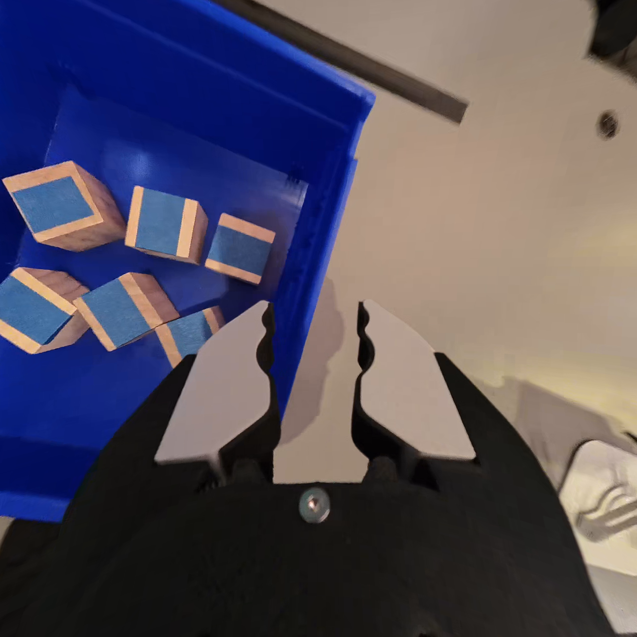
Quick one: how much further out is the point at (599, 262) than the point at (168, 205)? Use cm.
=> 17.2
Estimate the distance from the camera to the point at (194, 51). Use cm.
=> 13.9
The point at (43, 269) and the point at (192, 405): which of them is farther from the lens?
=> point at (43, 269)
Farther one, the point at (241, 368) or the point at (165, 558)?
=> point at (241, 368)
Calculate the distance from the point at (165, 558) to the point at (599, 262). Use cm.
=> 50.8
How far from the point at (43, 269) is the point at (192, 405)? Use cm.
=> 21.5
